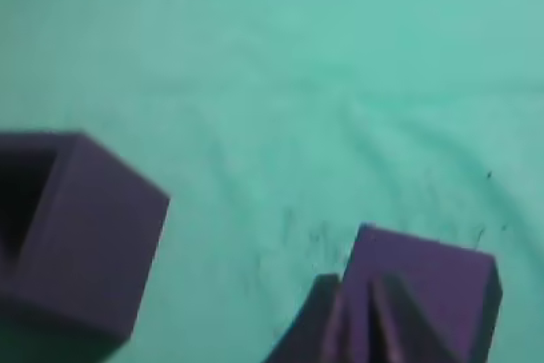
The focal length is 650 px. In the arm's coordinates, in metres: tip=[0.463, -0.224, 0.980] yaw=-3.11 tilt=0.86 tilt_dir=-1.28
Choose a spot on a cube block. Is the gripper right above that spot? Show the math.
Cube block: pixel (427, 276)
Spot straight below the gripper: (447, 333)
Offset right in the picture: about -0.007 m
Offset up in the picture: about 0.021 m
Picture right, in the arm's axes = (cos(yaw), sin(yaw)) = (cos(-3.11), sin(-3.11)) = (-1.000, -0.032)
Picture up, in the arm's axes = (-sin(yaw), cos(yaw)) = (0.032, -1.000)
Move = offset right * picture right + offset up * picture up = -0.007 * (-1.000, -0.032) + 0.021 * (0.032, -1.000) = (0.008, -0.021) m
New position = tip + move = (0.463, -0.224) + (0.008, -0.021) = (0.471, -0.245) m
Distance to move = sqrt(0.008^2 + (-0.021)^2) = 0.022 m
Lined up (within 0.02 m)? 0.022 >= 0.02, so no
